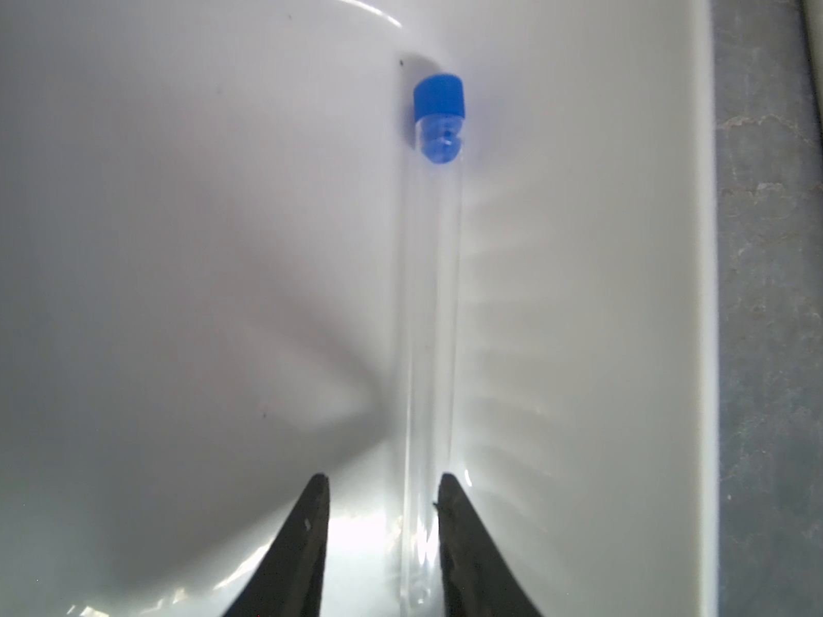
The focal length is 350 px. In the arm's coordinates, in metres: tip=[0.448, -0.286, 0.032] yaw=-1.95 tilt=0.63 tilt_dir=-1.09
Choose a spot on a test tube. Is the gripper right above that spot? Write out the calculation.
Test tube: pixel (431, 321)
Spot straight below the gripper: (359, 470)
Gap right in the picture ≈ 0.026 m
Gap up in the picture ≈ 0.044 m
Picture right, in the arm's axes = (cos(yaw), sin(yaw)) = (cos(-1.95), sin(-1.95)) = (-0.370, -0.929)
Picture up, in the arm's axes = (-sin(yaw), cos(yaw)) = (0.929, -0.370)
Move = gap right * picture right + gap up * picture up = 0.026 * (-0.370, -0.929) + 0.044 * (0.929, -0.370) = (0.031, -0.040) m
New position = tip + move = (0.448, -0.286) + (0.031, -0.040) = (0.479, -0.326) m
Distance to move = sqrt(0.031^2 + (-0.040)^2) = 0.051 m
Lined up (within 0.02 m)? 0.051 >= 0.02, so no
